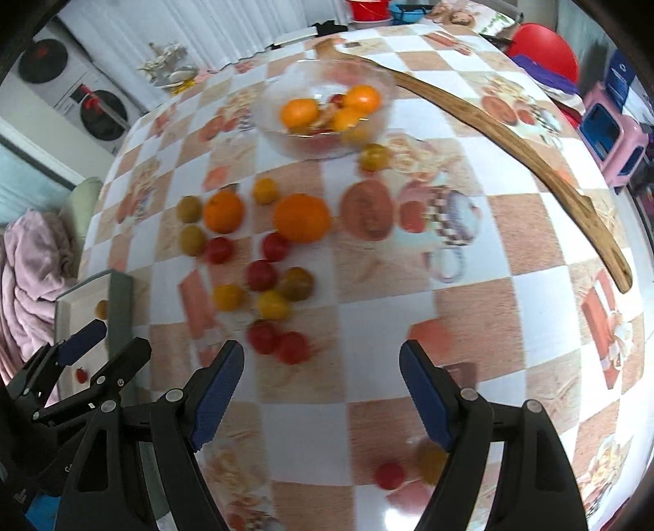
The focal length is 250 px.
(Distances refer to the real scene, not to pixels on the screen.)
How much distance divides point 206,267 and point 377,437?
18.9cm

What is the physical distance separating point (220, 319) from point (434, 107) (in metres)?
0.28

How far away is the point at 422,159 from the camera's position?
0.18 metres

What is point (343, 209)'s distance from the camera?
0.605 ft

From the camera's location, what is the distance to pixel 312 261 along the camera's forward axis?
0.18 m

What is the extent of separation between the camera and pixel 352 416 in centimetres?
14.5

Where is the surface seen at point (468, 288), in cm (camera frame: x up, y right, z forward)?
(-0.6, 9.8, 14.7)

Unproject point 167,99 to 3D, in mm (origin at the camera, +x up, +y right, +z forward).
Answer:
(1658, -1418, 1544)

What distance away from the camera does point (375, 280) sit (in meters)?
0.16

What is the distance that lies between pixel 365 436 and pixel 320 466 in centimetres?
4.0

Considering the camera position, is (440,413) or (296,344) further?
(296,344)

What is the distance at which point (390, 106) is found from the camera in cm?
15.6

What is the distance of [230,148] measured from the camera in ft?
0.79

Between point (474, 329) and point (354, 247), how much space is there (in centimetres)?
10.0

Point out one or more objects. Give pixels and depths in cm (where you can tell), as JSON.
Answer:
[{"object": "long wooden board", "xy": [511, 139], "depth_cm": 15.0}, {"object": "yellow fruit", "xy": [433, 465], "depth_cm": 12.1}, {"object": "glass bowl", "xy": [323, 106]}]

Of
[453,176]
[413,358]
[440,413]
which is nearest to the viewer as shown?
[440,413]

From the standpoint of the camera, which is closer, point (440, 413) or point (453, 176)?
point (440, 413)

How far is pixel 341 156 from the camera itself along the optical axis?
19.5 cm
